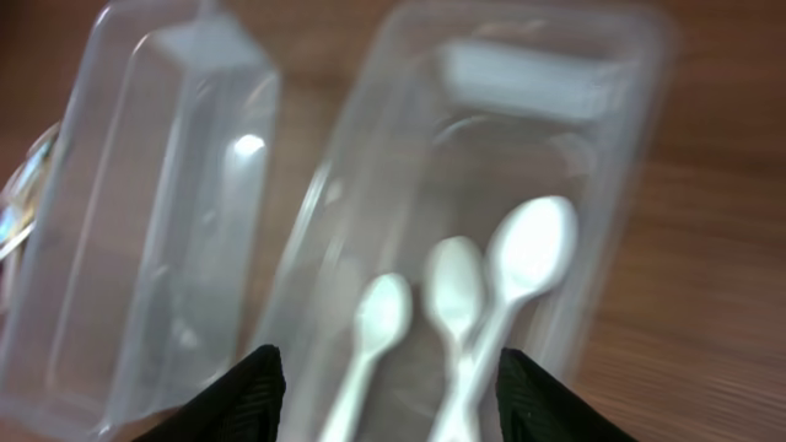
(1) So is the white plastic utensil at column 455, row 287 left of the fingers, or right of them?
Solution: right
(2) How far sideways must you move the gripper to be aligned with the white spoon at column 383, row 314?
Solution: left: 0.5 cm
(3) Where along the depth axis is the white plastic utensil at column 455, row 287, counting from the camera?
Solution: around 25.4 cm
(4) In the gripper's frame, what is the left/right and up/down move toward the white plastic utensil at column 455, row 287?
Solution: right: 4.1 cm, down: 7.4 cm
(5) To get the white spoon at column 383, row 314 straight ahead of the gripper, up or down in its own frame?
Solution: down
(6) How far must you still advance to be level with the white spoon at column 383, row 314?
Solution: around 14.4 cm
